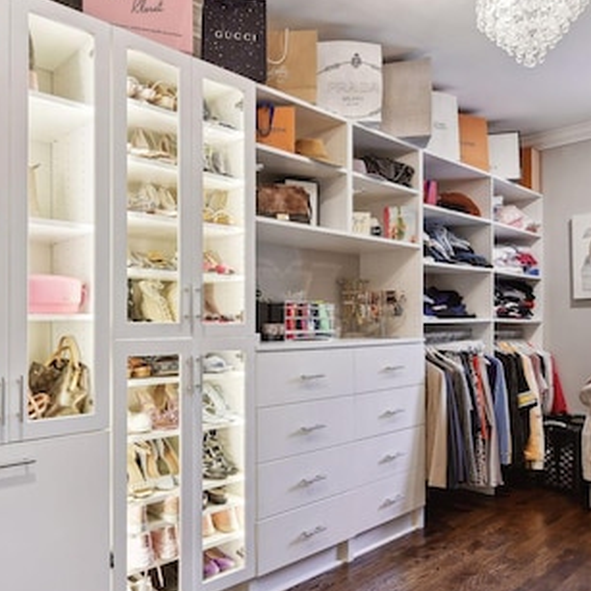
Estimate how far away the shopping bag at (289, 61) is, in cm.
262.7
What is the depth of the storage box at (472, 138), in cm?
366.2
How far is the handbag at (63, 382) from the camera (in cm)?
182.8
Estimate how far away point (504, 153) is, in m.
3.96
